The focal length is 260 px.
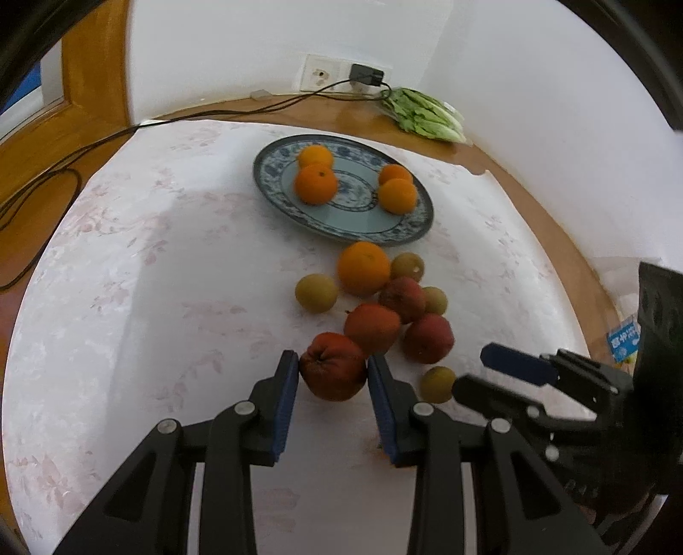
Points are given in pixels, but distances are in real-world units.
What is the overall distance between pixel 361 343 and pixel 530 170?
2.302ft

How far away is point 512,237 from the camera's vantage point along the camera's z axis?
11.64 inches

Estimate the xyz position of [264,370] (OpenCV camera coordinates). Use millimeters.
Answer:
(-37, 43, 137)

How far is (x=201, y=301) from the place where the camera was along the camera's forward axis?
0.147m

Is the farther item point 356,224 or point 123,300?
point 356,224

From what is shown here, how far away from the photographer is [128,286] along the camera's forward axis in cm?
13.6

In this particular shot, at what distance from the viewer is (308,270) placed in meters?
0.181

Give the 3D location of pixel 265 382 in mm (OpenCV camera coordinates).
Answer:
(-25, 35, 94)

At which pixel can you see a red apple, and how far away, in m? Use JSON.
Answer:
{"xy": [334, 367], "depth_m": 0.109}

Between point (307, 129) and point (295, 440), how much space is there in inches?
14.45

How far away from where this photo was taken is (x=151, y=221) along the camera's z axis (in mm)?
167

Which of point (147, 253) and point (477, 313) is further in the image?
point (477, 313)

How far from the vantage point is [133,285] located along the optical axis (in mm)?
138

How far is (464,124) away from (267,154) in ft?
2.124

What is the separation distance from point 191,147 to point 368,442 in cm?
32.3

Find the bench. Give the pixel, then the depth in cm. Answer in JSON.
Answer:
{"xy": [150, 256], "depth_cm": 15.2}

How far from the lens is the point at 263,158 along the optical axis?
0.215 m

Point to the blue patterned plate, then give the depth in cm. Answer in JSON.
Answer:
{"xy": [273, 188], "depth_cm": 20.6}

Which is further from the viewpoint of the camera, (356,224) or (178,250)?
(356,224)

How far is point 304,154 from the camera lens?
0.211 m
